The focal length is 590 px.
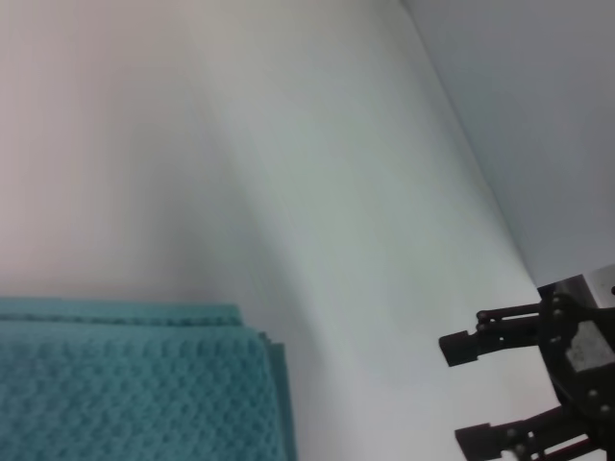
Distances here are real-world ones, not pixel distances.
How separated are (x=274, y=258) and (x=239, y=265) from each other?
20mm

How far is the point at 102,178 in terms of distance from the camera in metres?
0.211

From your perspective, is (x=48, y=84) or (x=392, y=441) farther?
(x=392, y=441)

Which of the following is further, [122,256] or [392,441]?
[392,441]

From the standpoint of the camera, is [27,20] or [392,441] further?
[392,441]

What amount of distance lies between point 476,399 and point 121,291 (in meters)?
0.216

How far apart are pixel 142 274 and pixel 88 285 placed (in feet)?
0.065

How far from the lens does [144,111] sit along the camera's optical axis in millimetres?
228

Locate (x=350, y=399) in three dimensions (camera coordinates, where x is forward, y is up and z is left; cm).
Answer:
(26.8, -7.3, -2.0)

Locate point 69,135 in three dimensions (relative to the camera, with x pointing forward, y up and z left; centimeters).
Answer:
(20.6, 3.5, 8.2)

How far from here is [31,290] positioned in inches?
7.48

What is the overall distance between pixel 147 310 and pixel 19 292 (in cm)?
4.2

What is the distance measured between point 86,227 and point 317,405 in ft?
0.399

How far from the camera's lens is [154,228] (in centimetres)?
22.1

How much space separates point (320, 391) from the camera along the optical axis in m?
0.257

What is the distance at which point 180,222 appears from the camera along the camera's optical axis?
0.229 m

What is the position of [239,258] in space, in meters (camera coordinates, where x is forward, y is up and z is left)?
(0.245, -0.009, 0.028)

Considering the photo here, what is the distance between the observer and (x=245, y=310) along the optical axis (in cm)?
24.2

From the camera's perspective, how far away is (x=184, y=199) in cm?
23.1

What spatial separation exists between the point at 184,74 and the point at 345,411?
163 mm

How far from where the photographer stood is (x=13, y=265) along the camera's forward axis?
0.186 m
